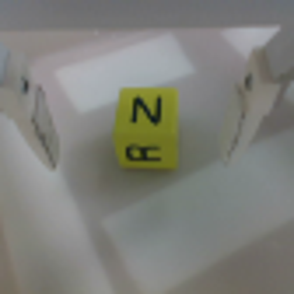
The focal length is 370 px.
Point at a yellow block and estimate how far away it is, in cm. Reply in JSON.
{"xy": [145, 131], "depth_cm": 19.1}
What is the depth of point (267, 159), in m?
0.230
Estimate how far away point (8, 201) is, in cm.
21.1
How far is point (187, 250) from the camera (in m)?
0.194
